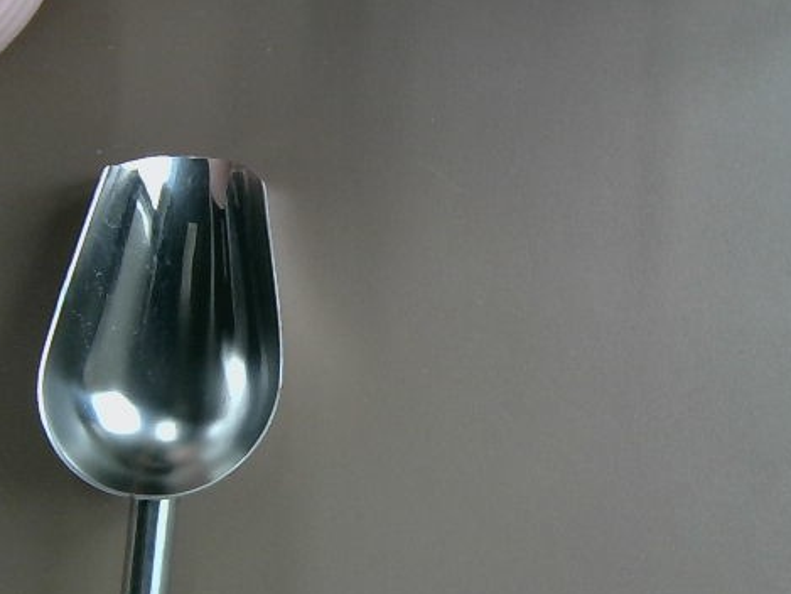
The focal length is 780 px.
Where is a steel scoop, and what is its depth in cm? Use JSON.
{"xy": [162, 346], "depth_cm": 33.6}
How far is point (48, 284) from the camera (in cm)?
35.7
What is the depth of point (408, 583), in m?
0.359
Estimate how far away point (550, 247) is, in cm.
35.7
